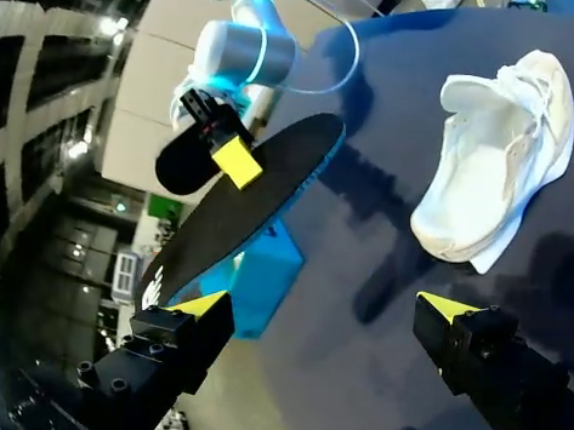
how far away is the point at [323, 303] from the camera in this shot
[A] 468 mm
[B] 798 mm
[A] 468 mm
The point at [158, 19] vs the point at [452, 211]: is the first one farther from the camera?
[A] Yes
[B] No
[A] Yes
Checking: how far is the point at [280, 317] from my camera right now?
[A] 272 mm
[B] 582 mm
[B] 582 mm
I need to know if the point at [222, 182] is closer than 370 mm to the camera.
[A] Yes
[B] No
[A] Yes
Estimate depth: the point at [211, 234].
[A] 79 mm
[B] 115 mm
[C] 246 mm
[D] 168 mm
[D] 168 mm
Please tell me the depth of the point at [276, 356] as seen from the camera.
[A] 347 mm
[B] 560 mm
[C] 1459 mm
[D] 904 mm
[B] 560 mm
